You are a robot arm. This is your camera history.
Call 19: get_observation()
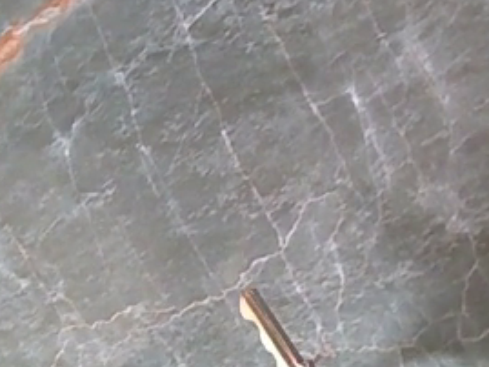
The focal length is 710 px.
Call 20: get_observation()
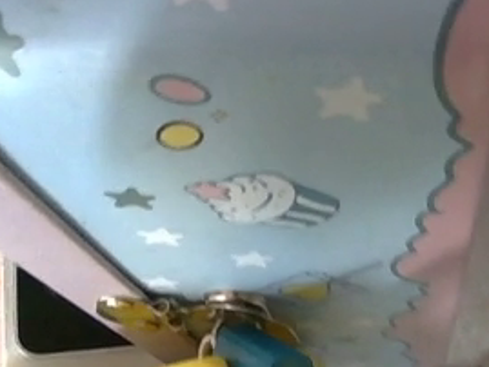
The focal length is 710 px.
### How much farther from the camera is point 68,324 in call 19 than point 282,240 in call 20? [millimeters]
59 mm.

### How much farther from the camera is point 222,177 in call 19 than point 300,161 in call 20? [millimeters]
50 mm.

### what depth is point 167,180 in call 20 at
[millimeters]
91 mm.

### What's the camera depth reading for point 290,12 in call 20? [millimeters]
69 mm.

